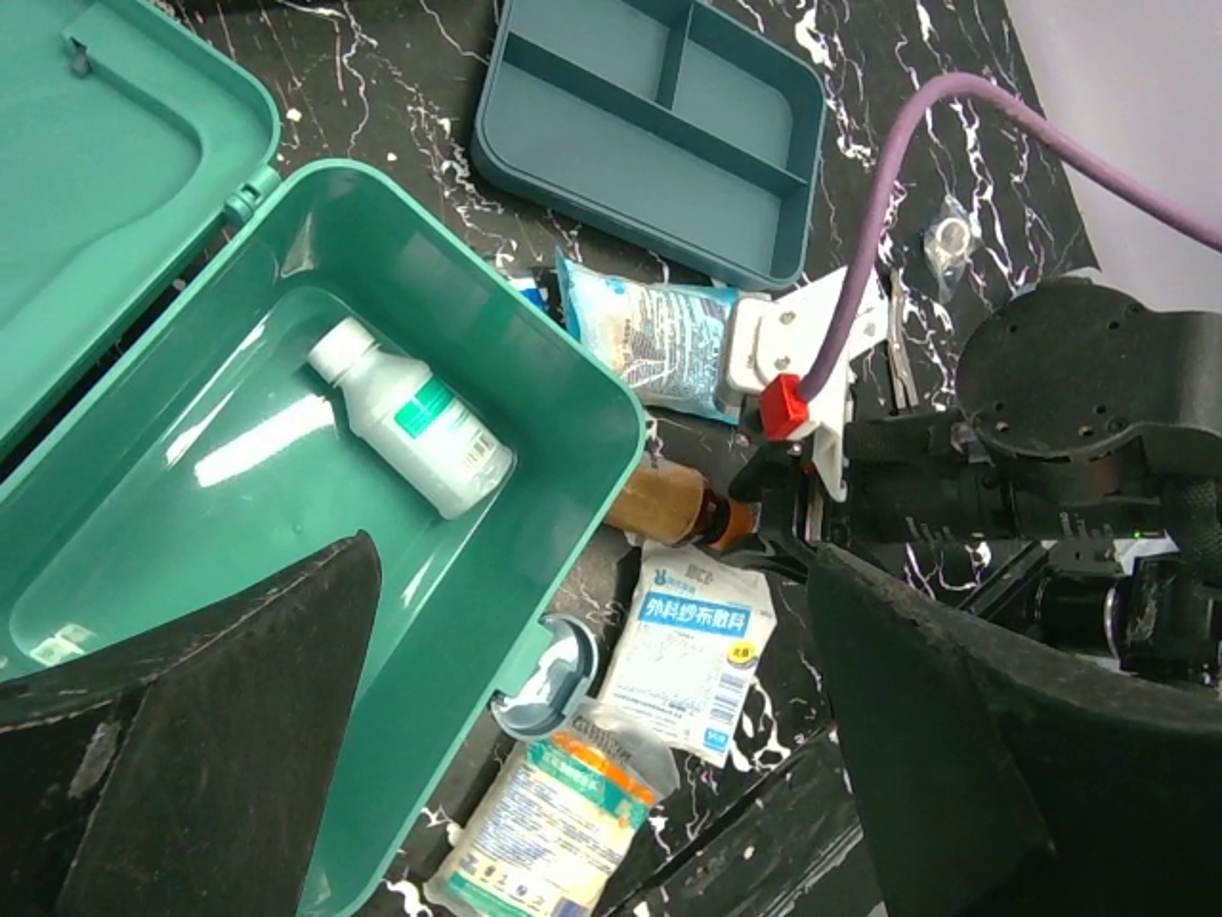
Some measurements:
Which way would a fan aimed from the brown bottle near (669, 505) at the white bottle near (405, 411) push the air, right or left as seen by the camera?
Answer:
left
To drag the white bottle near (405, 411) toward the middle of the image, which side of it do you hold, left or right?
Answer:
right
